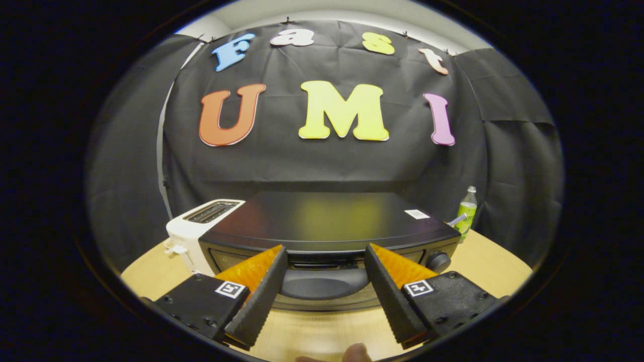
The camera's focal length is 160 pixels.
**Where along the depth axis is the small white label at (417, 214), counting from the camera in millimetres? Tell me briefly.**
Around 231 mm.

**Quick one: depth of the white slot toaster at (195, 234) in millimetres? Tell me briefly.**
Estimated at 192 mm.

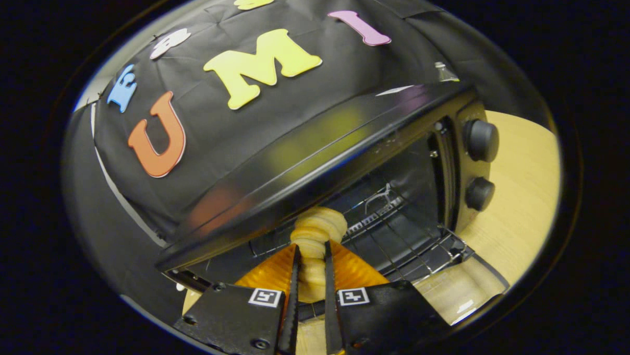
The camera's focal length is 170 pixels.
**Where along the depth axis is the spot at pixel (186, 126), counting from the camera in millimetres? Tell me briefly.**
Around 435 mm.

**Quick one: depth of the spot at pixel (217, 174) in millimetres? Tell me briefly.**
Estimated at 480 mm.

